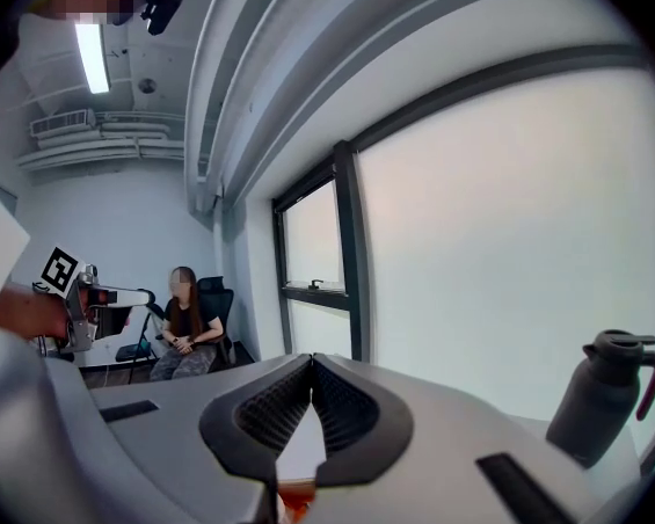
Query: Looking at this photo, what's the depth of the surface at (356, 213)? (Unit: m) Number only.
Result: 0.879
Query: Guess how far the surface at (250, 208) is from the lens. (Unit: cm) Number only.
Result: 145.6
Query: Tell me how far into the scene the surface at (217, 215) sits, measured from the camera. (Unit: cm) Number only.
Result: 177.9
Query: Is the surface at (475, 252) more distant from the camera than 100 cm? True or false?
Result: False
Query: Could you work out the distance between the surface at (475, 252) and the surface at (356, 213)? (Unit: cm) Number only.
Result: 55.6
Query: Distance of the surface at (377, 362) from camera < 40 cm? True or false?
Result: False
